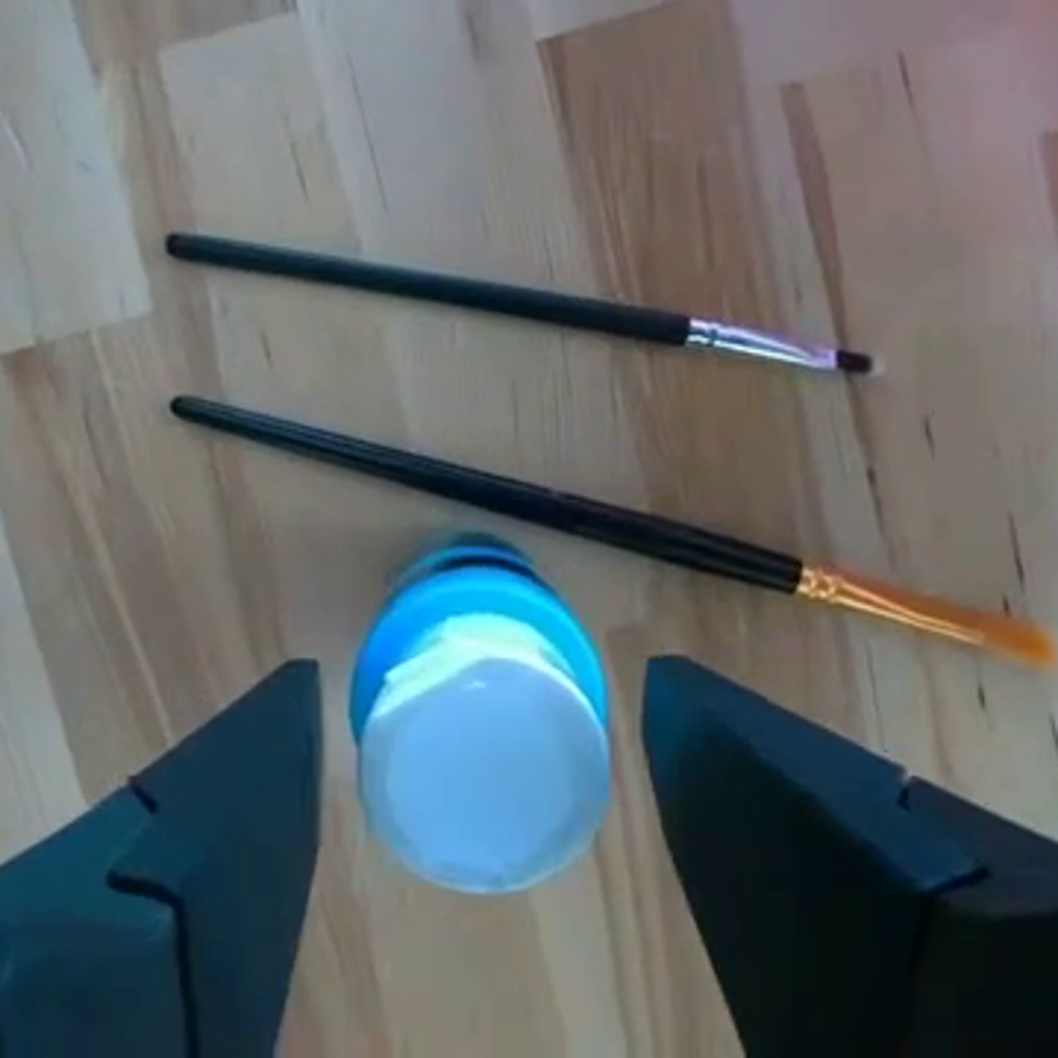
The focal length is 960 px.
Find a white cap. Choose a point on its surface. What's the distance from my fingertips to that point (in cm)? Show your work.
Where the fingertips would meet: pixel (502, 690), depth ≈ 10.9 cm
White cap: pixel (486, 774), depth ≈ 9.8 cm
Ahead = object depth - fingertip depth = 9.8 - 10.9 = -1.1 cm
Right of the fingertips ≈ -0.3 cm
Down from the fingertips ≈ 0.7 cm
Distance = √(ahead² + right² + down²) = √((-1.1)² + (-0.3)² + 0.7²) = 1.3 cm
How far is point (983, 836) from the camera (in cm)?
6.5
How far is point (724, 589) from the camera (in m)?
0.20
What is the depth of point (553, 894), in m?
0.20
